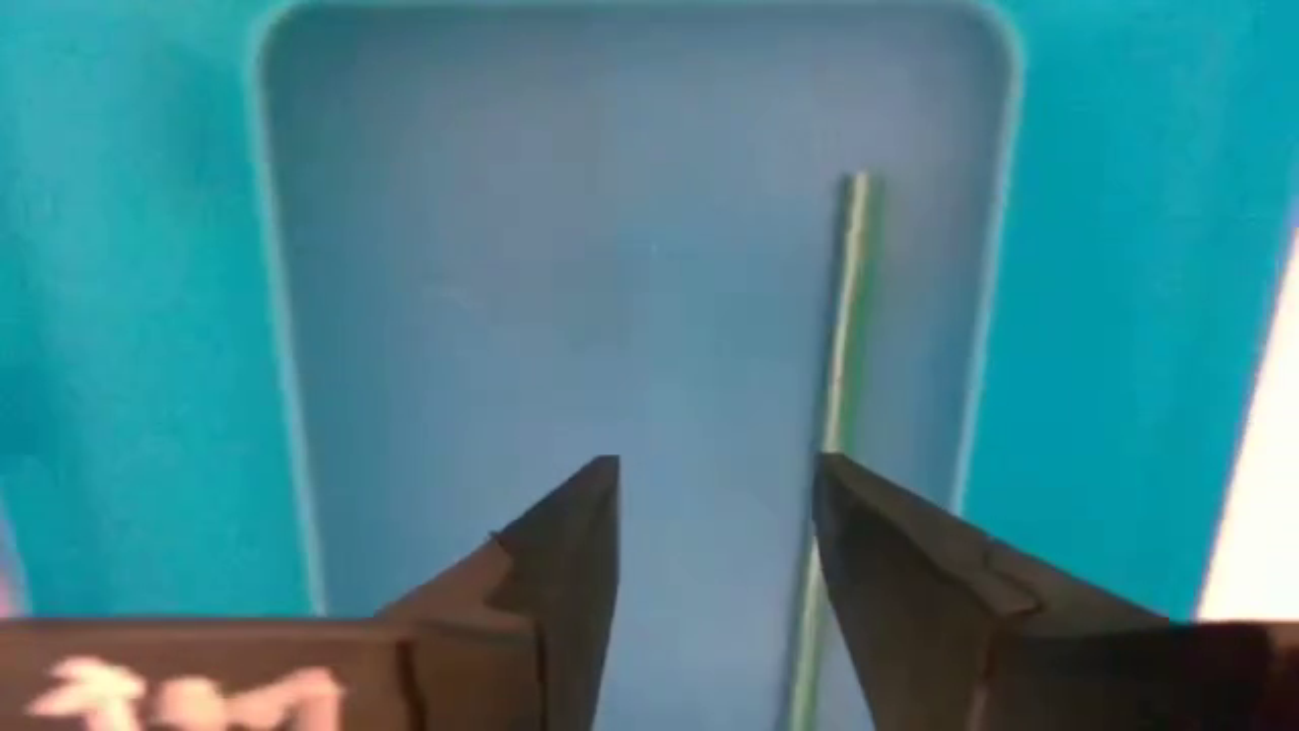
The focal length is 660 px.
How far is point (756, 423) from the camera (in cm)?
15.5
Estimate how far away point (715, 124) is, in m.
0.141
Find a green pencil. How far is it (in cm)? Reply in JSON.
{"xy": [837, 366], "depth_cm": 15.1}
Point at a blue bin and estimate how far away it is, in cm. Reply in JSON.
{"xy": [406, 242], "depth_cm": 15.3}
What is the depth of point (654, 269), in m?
0.149
